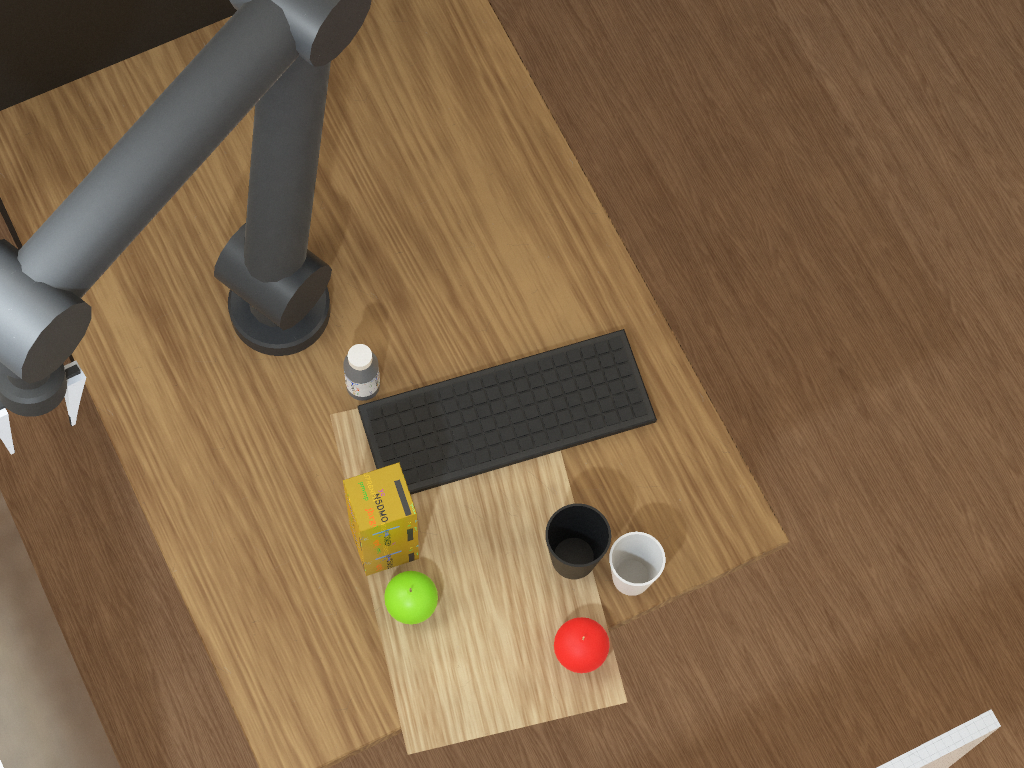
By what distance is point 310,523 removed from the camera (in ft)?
8.68

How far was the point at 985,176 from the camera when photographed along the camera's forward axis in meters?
3.86

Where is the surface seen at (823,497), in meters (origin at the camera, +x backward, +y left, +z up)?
(-3.639, -0.535, -0.195)

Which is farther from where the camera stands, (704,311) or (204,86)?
(704,311)

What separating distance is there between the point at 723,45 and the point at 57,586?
155.7 cm

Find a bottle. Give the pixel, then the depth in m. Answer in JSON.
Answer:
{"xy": [361, 373], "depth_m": 2.624}

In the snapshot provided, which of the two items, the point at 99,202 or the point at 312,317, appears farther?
the point at 312,317

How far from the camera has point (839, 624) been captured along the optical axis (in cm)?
356.2

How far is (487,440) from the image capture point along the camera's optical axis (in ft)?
8.76

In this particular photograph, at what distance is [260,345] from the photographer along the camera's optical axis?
105.96 inches

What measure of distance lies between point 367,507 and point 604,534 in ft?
1.00

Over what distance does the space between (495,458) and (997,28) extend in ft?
5.82

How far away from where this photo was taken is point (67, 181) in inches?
110.12

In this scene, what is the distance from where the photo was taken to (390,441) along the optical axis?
2.67 metres

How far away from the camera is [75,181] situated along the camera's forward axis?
9.178 ft

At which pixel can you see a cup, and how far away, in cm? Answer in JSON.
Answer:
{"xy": [577, 539], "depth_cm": 264.2}

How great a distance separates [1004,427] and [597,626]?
54.44 inches

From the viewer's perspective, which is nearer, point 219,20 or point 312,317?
point 312,317

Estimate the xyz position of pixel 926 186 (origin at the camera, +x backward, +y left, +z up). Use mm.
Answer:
(-3848, -753, 359)
